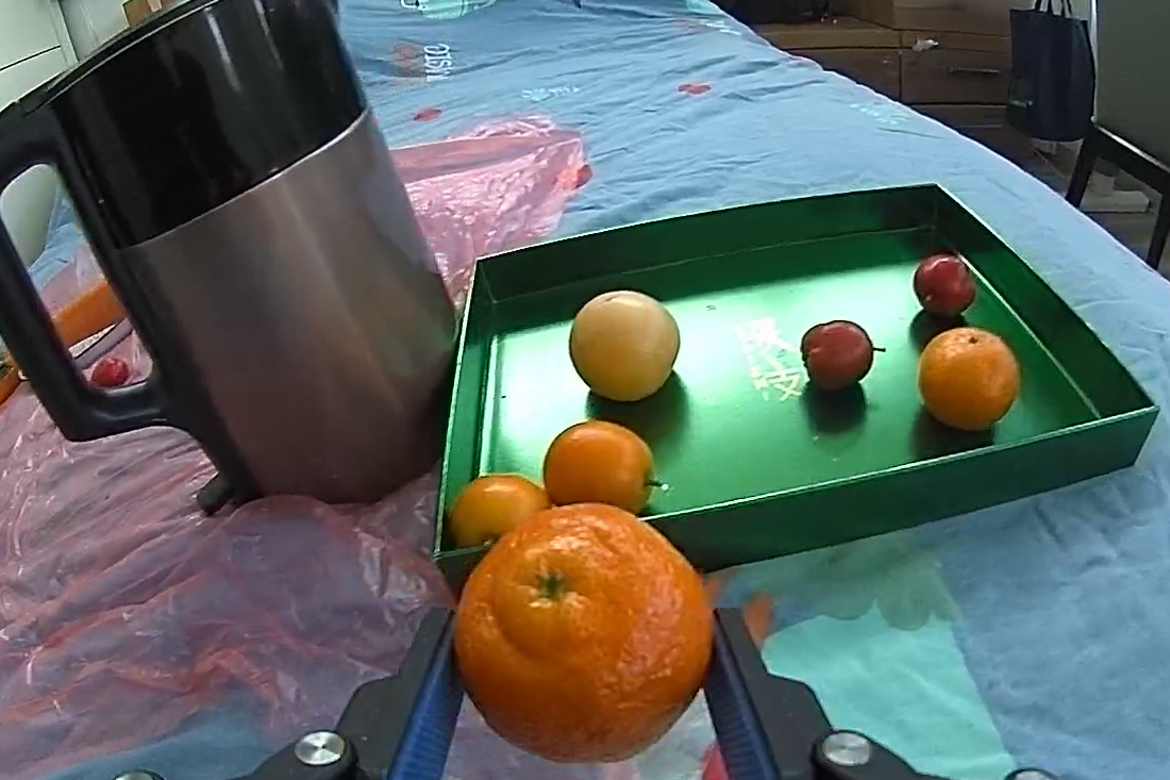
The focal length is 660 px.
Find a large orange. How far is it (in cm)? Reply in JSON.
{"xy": [586, 630], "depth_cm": 9.4}
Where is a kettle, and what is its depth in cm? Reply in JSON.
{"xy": [219, 154], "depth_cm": 18.6}
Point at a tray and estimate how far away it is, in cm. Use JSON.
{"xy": [763, 466], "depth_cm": 25.8}
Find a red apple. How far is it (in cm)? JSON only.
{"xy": [834, 351], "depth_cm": 26.5}
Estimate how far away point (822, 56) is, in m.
1.315
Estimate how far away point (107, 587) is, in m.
0.274
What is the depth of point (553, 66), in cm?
90.7
